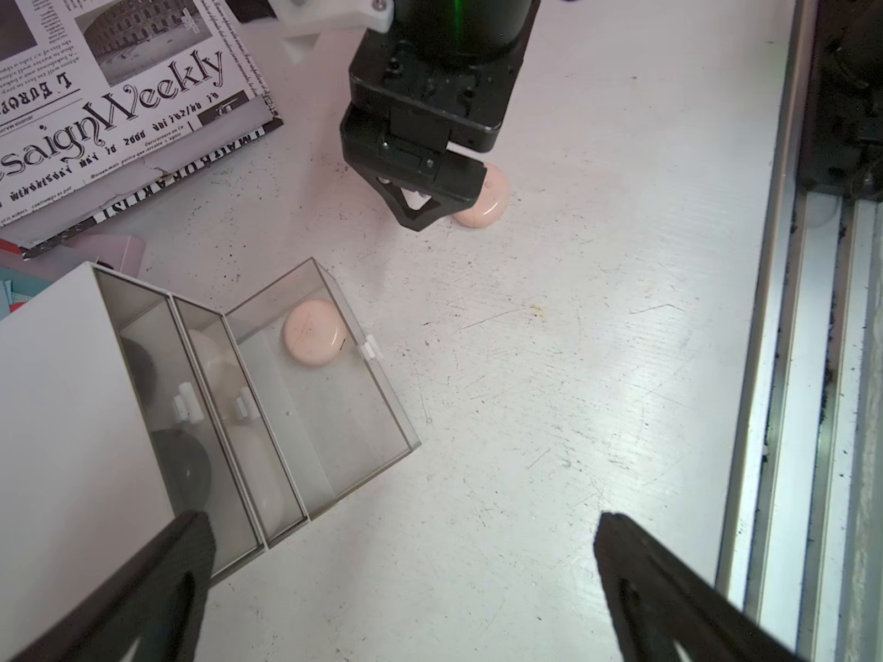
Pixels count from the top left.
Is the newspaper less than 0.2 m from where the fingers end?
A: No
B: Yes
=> A: No
